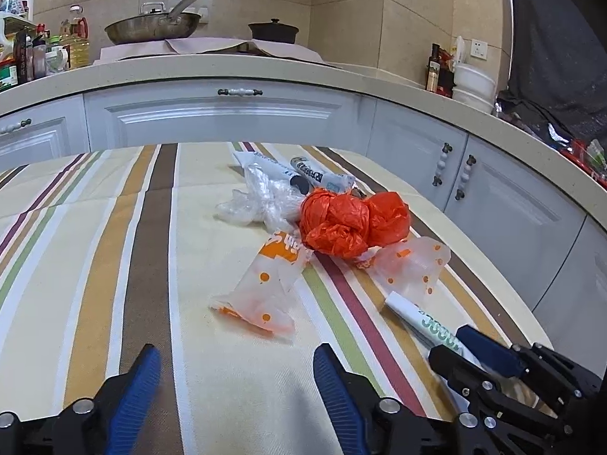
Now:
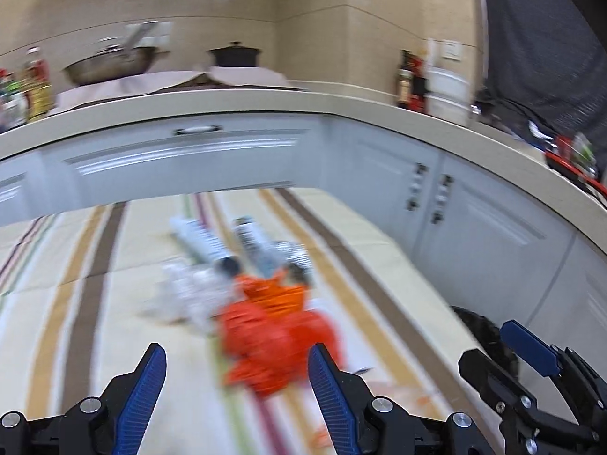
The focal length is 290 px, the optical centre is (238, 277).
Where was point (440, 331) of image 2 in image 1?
[479, 264]
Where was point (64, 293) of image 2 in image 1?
[126, 202]
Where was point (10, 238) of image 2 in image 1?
[51, 168]
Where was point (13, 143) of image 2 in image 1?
[56, 87]
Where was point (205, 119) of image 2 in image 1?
[246, 83]
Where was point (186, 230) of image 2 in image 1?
[250, 158]
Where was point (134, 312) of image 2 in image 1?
[208, 215]
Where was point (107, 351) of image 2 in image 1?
[181, 244]
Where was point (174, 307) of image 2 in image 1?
[251, 210]
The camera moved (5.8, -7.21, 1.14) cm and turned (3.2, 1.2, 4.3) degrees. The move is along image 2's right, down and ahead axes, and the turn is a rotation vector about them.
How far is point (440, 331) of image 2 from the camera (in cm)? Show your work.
Match in image 1: (479, 264)
Lens distortion: too large to triangulate
Depth by eye ≈ 22.7 cm
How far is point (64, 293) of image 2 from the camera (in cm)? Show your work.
Match in image 1: (126, 202)
Lens distortion: too large to triangulate
Depth by eye ≈ 27.2 cm
